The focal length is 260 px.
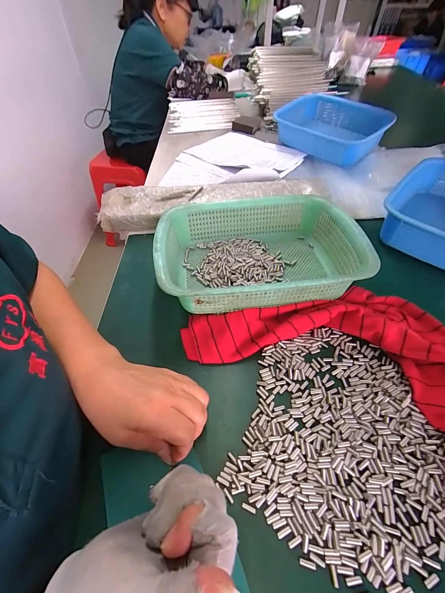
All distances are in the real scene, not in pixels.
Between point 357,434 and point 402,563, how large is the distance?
97mm

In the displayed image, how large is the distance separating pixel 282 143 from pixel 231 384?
2.453ft

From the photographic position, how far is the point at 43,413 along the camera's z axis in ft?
0.661

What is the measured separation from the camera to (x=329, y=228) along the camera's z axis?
443 mm

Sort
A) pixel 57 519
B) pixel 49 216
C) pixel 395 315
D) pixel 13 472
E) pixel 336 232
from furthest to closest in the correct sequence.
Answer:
pixel 49 216 → pixel 336 232 → pixel 395 315 → pixel 57 519 → pixel 13 472

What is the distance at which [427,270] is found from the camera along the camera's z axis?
1.540ft

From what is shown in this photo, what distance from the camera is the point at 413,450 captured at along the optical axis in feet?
0.880

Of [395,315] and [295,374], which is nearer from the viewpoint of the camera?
[295,374]

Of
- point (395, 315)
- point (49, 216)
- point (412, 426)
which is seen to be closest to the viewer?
point (412, 426)

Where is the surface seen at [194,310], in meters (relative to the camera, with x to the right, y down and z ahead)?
(-0.040, 0.019, 0.366)

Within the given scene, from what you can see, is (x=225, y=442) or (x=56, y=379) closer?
(x=56, y=379)

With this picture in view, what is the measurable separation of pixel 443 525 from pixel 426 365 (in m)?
0.151

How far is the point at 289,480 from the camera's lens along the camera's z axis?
25.5 centimetres

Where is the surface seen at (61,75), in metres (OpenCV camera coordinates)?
(-0.761, -1.047, 1.237)

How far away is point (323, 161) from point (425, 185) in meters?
0.257

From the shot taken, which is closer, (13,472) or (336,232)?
(13,472)

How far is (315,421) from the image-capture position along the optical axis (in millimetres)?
291

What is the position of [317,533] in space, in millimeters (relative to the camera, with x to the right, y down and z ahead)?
(84, 209, 231)

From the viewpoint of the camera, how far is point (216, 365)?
34.1 cm

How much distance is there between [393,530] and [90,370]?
1.023ft

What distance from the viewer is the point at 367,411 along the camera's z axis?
0.295 meters

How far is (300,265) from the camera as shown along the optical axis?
45.3 cm

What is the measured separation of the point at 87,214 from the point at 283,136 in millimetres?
1255
